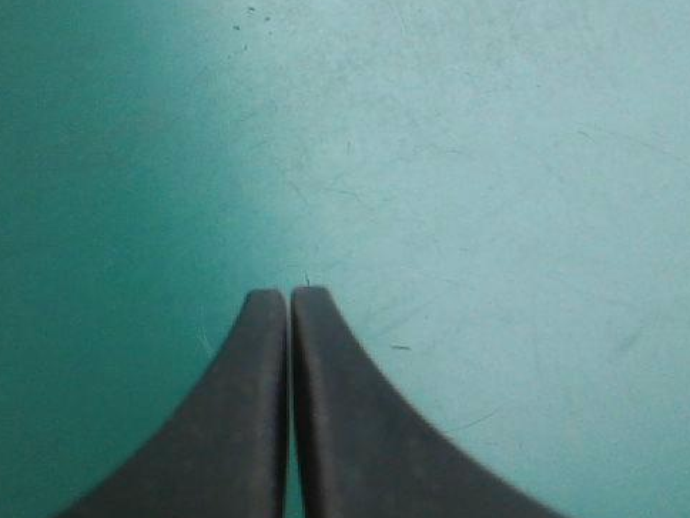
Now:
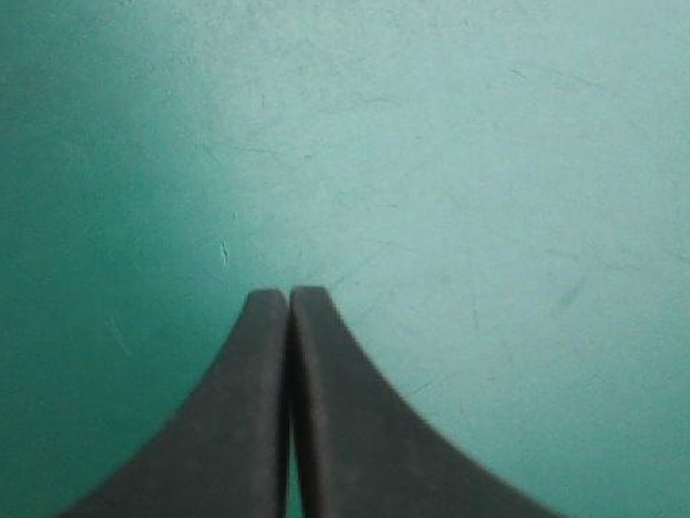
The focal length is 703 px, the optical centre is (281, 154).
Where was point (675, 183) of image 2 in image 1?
out of view
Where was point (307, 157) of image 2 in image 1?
[385, 200]
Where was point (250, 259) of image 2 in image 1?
[330, 287]
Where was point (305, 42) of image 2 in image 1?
[389, 96]
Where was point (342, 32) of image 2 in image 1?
[423, 89]
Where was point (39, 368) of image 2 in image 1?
[140, 371]
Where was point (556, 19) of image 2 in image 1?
[623, 87]
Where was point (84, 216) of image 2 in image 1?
[186, 239]
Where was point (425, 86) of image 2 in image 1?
[497, 142]
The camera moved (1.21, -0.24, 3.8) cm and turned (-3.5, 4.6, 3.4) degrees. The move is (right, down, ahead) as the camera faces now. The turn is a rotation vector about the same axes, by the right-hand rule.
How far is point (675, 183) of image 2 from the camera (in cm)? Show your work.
Match in image 1: out of view, so can't triangulate
Estimated depth ≈ 30.1 cm
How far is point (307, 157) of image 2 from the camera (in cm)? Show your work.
Match in image 1: (385, 200)
Lens distortion: small
With the camera's turn undone = (385, 200) rotated by (3.5, -4.6, -3.4) degrees = (329, 152)
Parallax in x = 329 − 307 = 22 px
Pixels from centre = 329 − 281 = 48 px
Depth = (focal length × move right − pixels from centre × move ahead) / parallax = (703 × 1.21 − 48 × 3.8) / 22 = (850.63 − 182.4) / 22 = 668.23 / 22 = 30.4 cm
